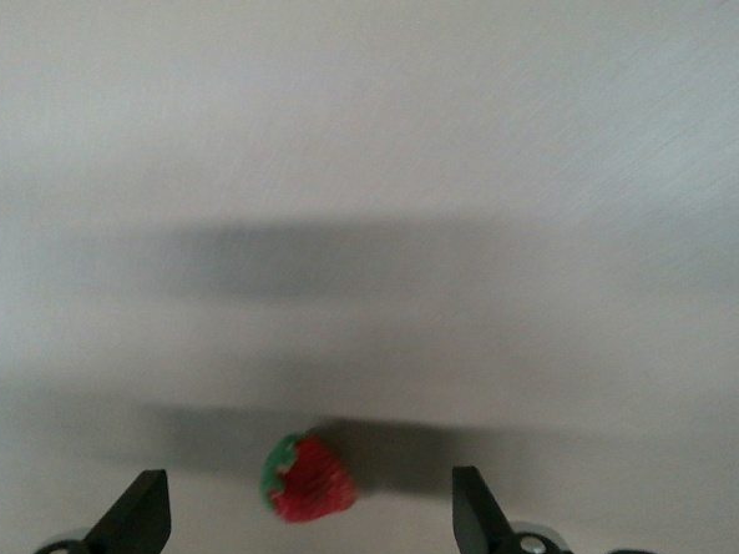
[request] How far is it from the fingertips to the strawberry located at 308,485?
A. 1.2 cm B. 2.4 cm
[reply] B
